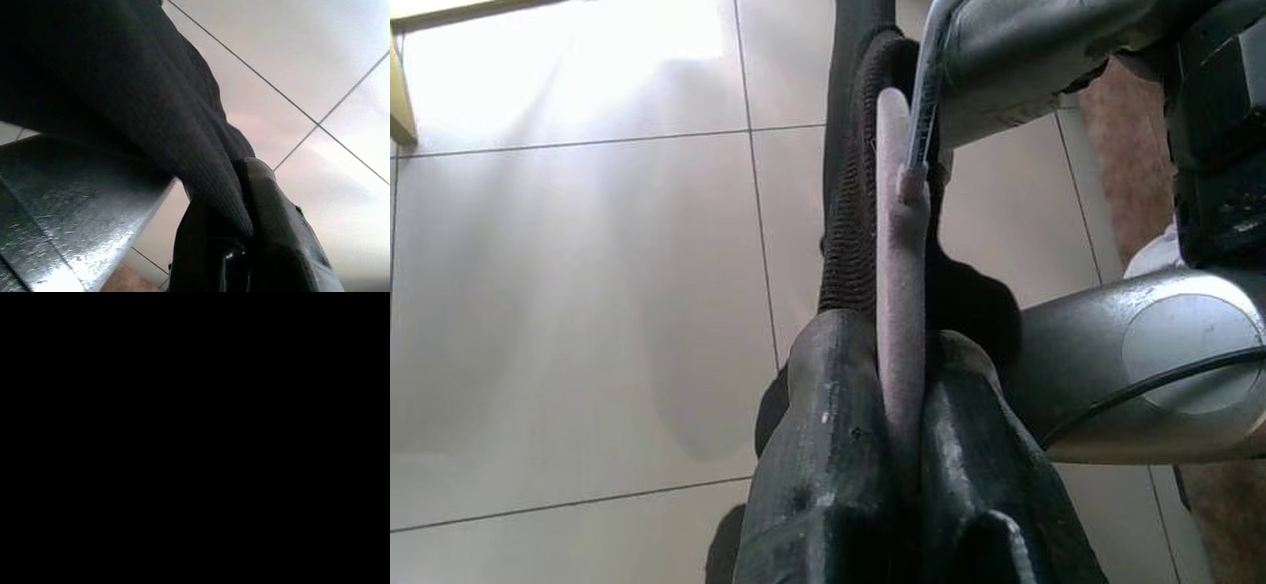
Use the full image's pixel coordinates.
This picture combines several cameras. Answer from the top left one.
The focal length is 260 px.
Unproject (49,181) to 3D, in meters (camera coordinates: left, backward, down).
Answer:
(0.048, -0.084, 0.012)

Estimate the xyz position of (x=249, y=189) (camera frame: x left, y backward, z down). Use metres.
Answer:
(-0.015, -0.070, 0.012)

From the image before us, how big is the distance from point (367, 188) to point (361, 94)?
233 millimetres

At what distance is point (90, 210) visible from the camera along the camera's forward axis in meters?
0.09

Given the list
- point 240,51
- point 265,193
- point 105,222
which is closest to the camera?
point 265,193

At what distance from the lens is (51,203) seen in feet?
0.27

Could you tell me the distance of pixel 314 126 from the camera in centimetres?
57.6

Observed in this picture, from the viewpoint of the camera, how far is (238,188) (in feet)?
0.22

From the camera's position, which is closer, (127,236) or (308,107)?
(127,236)

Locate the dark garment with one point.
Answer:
(148, 103)

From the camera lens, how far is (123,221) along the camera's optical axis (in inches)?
3.72

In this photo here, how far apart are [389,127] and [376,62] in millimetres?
148

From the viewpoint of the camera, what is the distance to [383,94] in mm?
532

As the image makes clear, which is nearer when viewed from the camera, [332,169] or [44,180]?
[44,180]

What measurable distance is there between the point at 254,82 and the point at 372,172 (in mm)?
352

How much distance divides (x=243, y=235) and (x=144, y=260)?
782 millimetres

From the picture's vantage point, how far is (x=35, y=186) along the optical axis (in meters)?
0.08

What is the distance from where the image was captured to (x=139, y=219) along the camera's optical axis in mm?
99
